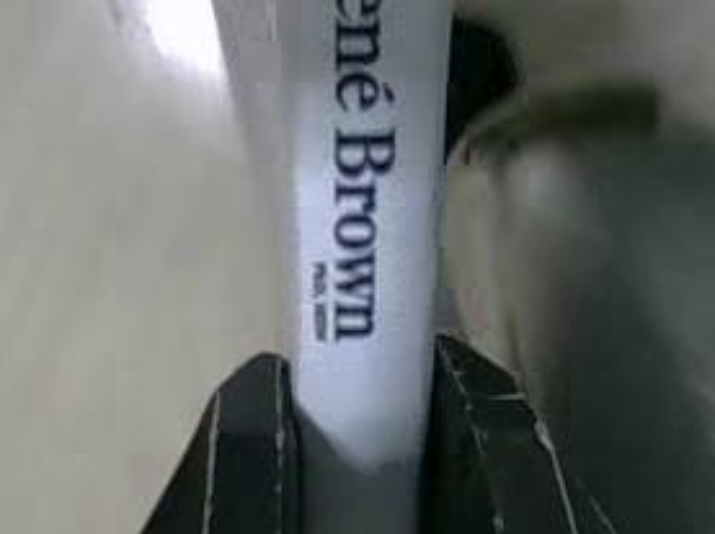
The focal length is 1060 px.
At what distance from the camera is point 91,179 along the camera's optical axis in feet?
2.081

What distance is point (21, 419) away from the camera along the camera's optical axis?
688 millimetres

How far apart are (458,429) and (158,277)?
1.898ft

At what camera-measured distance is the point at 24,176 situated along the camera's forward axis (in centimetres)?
63.5

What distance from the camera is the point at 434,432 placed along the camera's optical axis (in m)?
0.096

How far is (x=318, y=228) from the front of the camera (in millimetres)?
83

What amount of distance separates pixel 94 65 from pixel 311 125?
563mm

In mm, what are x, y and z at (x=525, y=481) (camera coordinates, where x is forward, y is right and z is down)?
(82, 13, 16)

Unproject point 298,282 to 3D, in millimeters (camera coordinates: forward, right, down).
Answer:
(86, -5, 1)

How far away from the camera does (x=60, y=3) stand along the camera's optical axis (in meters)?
0.601

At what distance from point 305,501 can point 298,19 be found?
1.70 inches

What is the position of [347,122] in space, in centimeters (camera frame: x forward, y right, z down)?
(7.9, -0.1, -1.1)

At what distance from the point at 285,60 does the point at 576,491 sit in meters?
0.039

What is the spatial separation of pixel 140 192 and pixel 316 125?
572mm

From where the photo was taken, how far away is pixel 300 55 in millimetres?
77

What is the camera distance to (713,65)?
593 mm

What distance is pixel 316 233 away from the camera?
0.083 metres
